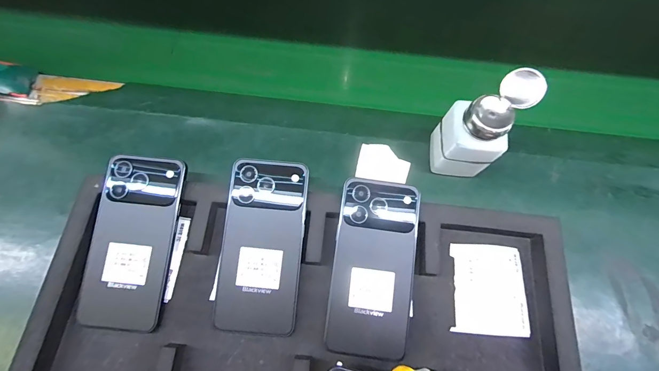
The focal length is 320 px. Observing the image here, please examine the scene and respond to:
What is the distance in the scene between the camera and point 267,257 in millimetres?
305

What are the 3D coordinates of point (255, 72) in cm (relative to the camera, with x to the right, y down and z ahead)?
(-11.5, -17.3, 49.6)

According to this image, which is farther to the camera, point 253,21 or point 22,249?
point 253,21

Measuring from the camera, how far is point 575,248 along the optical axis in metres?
0.347

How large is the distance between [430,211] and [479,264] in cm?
7.0

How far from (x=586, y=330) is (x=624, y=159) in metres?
0.208

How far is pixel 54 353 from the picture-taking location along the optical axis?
11.24 inches

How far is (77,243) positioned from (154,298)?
91 mm

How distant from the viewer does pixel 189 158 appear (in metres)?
0.364

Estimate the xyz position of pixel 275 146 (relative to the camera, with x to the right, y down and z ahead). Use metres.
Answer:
(-0.064, -0.046, 0.382)

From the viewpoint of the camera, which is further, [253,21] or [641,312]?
[253,21]

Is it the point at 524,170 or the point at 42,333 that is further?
the point at 524,170

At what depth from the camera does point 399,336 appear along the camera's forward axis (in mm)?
293

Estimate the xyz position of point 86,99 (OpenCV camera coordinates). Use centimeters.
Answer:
(-30.2, -10.7, 39.9)

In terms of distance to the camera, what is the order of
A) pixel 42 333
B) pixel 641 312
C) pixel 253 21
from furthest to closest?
1. pixel 253 21
2. pixel 641 312
3. pixel 42 333

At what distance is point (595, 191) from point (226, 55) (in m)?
0.522

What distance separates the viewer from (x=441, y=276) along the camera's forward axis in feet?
1.060

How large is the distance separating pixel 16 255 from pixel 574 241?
587 millimetres

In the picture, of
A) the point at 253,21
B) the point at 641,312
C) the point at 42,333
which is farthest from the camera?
the point at 253,21

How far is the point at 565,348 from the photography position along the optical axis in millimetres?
285

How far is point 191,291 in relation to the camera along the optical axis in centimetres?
31.2

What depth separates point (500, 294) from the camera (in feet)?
1.036

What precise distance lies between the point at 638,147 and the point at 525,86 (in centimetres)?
23.5
